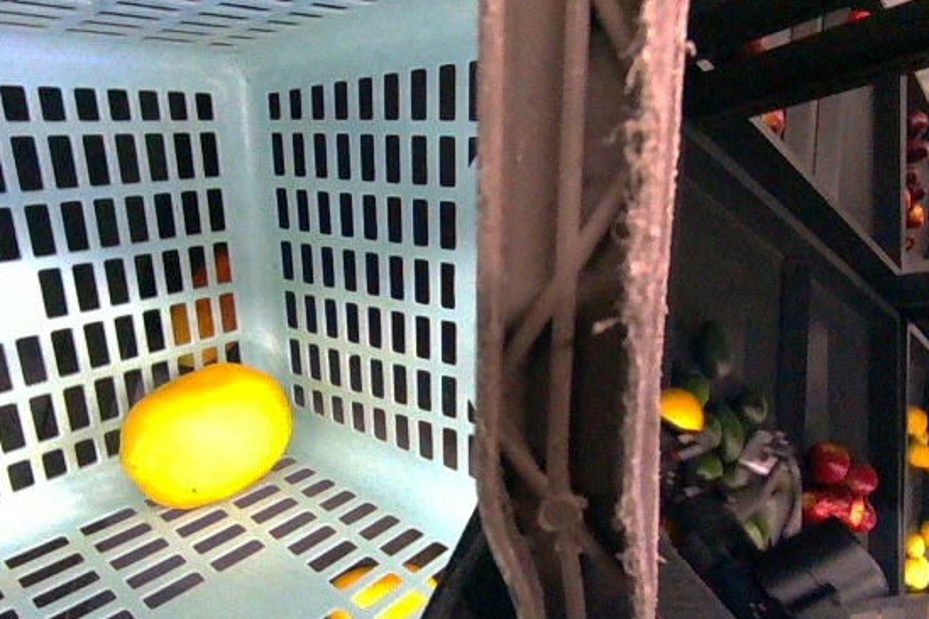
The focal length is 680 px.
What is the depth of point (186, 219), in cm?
32.4
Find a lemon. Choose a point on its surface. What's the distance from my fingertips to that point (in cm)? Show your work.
Where the fingertips would meet: at (541, 494), depth ≈ 10.2 cm
Lemon: at (205, 430), depth ≈ 30.4 cm
Forward = object depth - fingertip depth = 30.4 - 10.2 = 20.2 cm
Right of the fingertips ≈ -13.3 cm
Down from the fingertips ≈ 1.4 cm
Distance = sqrt(forward^2 + right^2 + down^2) = sqrt(20.2^2 + (-13.3)^2 + 1.4^2) = 24.2 cm
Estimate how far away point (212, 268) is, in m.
0.338
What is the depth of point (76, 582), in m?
0.277
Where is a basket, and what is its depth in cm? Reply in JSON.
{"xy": [362, 191], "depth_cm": 29.8}
